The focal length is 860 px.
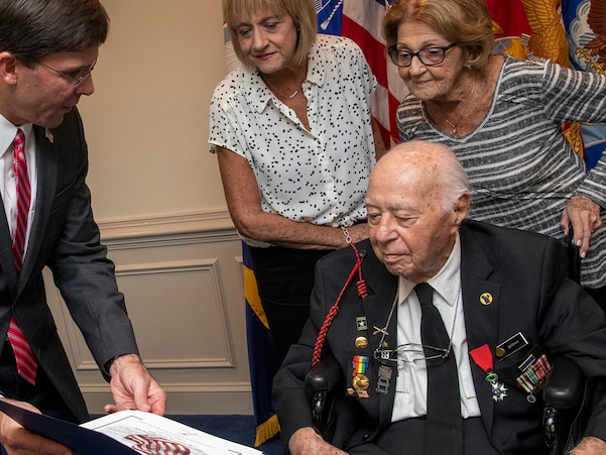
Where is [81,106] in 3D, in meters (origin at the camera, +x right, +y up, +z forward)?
(-1.14, 0.62, 4.38)

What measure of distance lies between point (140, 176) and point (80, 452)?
276 cm

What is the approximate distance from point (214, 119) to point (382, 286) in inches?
33.8

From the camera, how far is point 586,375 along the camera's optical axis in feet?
6.93

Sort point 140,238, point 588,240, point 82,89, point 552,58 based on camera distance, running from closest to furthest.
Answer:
point 82,89, point 588,240, point 552,58, point 140,238

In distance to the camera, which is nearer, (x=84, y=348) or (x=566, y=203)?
(x=566, y=203)

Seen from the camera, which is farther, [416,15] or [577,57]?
[577,57]

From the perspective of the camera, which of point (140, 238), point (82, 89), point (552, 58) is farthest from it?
point (140, 238)

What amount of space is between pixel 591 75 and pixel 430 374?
1.00 metres

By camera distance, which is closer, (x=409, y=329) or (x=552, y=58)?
(x=409, y=329)

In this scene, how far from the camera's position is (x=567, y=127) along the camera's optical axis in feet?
10.9

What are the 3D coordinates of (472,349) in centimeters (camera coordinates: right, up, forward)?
(42, -30, 216)

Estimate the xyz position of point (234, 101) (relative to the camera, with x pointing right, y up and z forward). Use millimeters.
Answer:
(-222, 409, 2776)

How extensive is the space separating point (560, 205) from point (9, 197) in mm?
1522

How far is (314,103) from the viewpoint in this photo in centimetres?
277

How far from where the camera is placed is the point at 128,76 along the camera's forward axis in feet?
13.9

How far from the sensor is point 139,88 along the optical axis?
4.24 metres

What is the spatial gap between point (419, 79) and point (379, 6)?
1177 mm

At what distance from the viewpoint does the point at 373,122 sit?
301 cm

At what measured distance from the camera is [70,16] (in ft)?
6.03

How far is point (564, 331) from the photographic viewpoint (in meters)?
2.16

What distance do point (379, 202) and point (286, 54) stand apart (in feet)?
2.56

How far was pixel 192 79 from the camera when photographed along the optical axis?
4.15m
